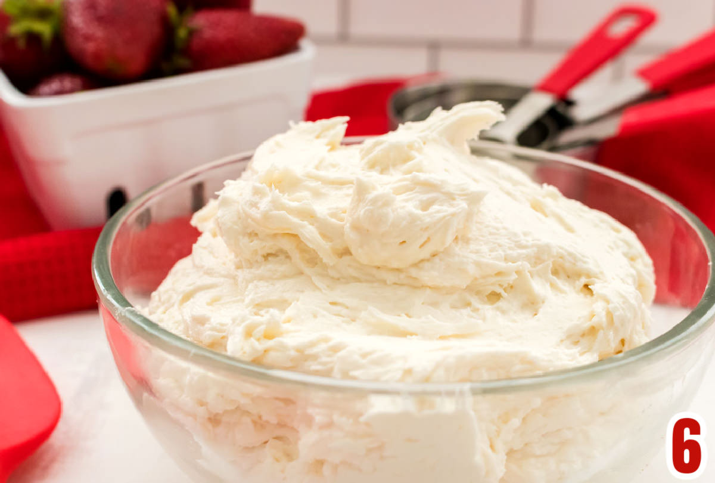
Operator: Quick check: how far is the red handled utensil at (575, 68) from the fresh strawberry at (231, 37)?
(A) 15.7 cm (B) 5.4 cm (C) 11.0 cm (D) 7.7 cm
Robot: A
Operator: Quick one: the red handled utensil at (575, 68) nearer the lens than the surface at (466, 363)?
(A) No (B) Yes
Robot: A
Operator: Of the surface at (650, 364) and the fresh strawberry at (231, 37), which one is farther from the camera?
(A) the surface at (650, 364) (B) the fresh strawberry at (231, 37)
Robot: B
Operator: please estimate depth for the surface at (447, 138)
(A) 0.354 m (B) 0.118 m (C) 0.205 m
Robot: A
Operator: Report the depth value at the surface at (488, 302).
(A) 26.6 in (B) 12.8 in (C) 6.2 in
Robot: B
